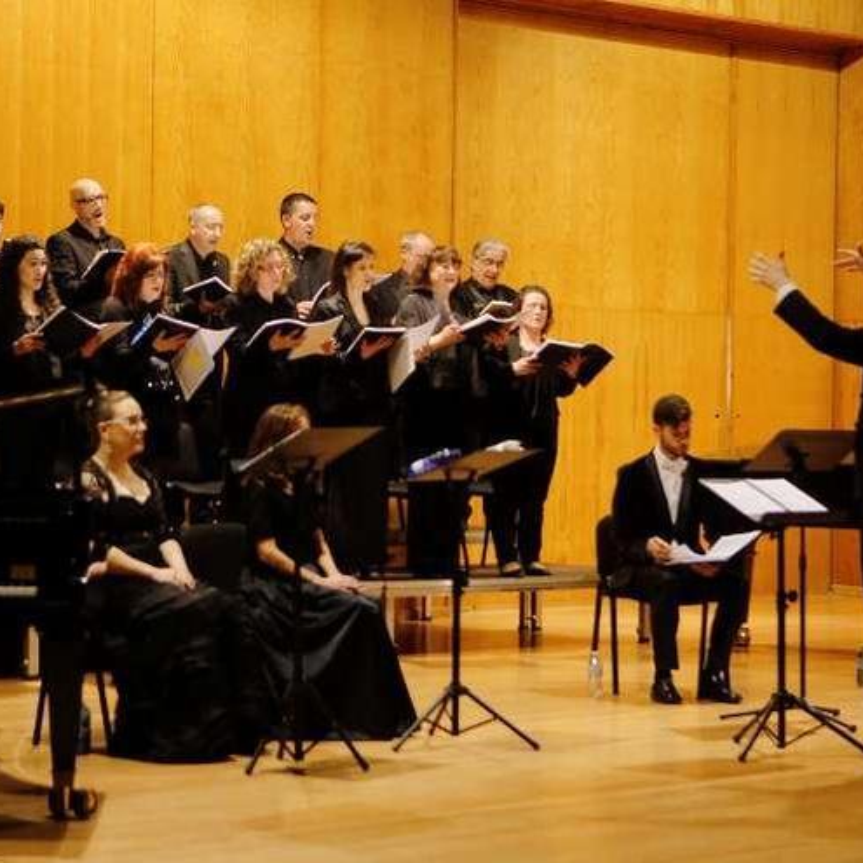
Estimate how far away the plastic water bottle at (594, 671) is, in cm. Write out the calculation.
Opposite edges: (593, 651), (597, 697)
True span ≈ 18.4 cm
Apparent span = √((597 - 593)² + (697 - 651)²) = 46 px
Focal length ≈ 1910 px
Depth = focal length × true span / apparent span = 1910 × 18.4 / 46 = 764.0 cm
